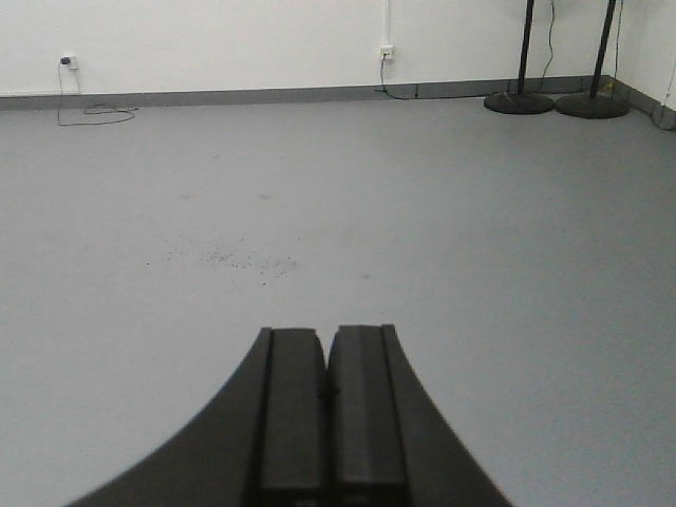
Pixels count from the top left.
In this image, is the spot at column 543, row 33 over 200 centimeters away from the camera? Yep
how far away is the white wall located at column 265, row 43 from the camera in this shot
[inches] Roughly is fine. About 129 inches
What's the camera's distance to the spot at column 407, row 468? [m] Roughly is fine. About 0.09 meters
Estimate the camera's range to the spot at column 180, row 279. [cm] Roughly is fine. About 175 centimeters
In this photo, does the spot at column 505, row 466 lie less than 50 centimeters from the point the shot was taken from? Nope
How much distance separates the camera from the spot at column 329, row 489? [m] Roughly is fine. About 0.09 meters
